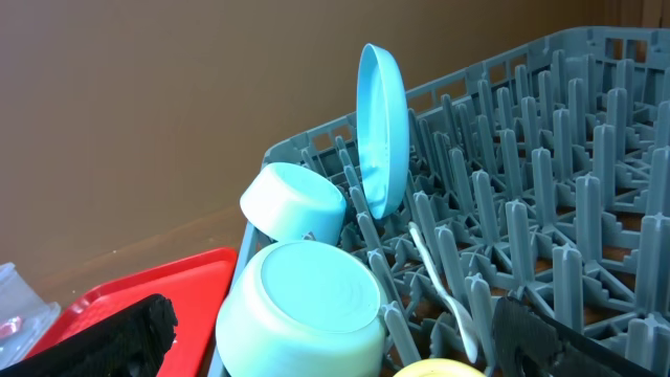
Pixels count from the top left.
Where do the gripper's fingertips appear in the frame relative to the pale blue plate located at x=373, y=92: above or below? The gripper's fingertips appear below the pale blue plate located at x=373, y=92 in the frame.
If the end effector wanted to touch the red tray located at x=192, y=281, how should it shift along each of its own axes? It's 19.8 centimeters left, 24.6 centimeters down and 30.5 centimeters forward in the gripper's frame.
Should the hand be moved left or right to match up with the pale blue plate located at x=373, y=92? Right, that's it.
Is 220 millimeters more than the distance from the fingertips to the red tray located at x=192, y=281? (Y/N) N.
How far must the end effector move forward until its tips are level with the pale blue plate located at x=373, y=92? 35.6 centimeters along the approach axis.
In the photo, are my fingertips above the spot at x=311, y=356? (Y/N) Y.
